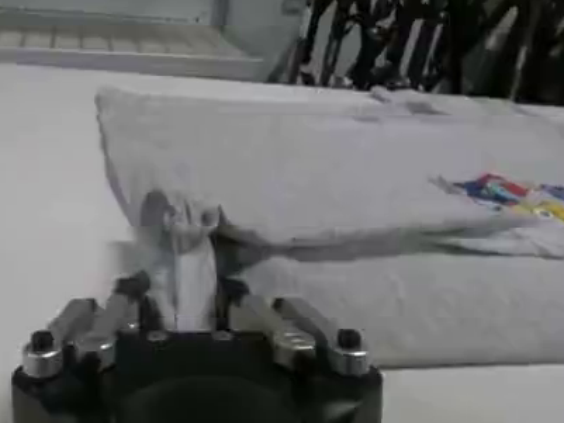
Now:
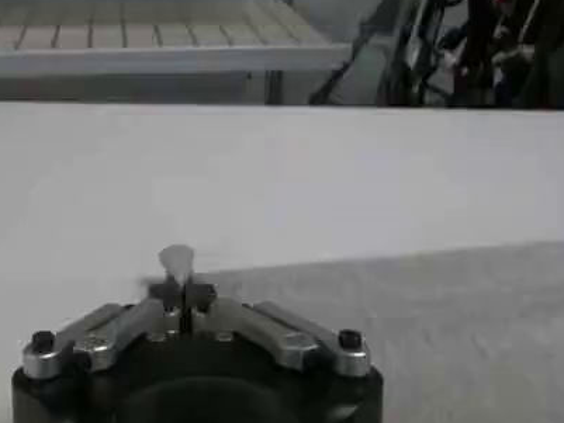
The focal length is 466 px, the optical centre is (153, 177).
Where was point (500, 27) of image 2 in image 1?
[383, 57]
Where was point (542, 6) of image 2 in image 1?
[416, 45]
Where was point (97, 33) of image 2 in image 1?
[59, 39]
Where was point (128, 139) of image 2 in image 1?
[81, 85]
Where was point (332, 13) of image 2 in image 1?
[258, 43]
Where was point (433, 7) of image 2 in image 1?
[331, 38]
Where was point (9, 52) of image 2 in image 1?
out of view
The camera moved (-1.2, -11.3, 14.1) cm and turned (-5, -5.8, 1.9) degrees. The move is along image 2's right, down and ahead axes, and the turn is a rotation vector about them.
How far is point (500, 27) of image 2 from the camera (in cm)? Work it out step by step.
In image 1: (383, 57)
Lens distortion: small
Corrected for the turn = (383, 57) rotated by (5, 5.8, -1.9) degrees = (448, -5)
Shift in x = 448 − 500 = -52 px
Pixels from centre = 448 − 153 = 295 px
Depth = (focal length × move right − pixels from centre × move ahead) ÷ shift = (466 × (-1.2) − 295 × 14.1) ÷ (-52) = (-559.2 − 4159.5) ÷ (-52) = -4718.7 ÷ (-52) = 90.7 cm
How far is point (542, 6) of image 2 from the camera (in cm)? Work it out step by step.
In image 1: (416, 45)
Lens distortion: small
Corrected for the turn = (416, 45) rotated by (5, 5.8, -1.9) degrees = (486, -21)
Shift in x = 486 − 542 = -56 px
Pixels from centre = 486 − 153 = 333 px
Depth = (focal length × move right − pixels from centre × move ahead) ÷ shift = (466 × (-1.2) − 333 × 14.1) ÷ (-56) = (-559.2 − 4695.3) ÷ (-56) = -5254.5 ÷ (-56) = 93.8 cm
